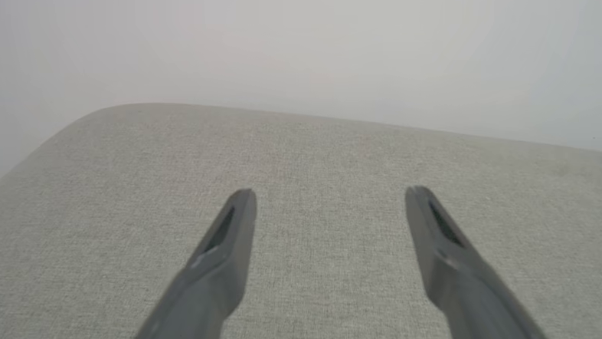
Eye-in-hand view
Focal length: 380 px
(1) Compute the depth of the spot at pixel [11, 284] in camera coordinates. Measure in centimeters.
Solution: 24.9 cm
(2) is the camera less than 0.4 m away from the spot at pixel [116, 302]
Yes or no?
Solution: yes
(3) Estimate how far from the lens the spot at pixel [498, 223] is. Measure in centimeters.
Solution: 30.0 cm
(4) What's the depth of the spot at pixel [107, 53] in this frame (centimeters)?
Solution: 56.7 cm
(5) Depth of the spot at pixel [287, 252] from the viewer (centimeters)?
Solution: 27.5 cm
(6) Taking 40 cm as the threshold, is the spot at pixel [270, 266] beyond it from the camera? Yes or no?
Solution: no
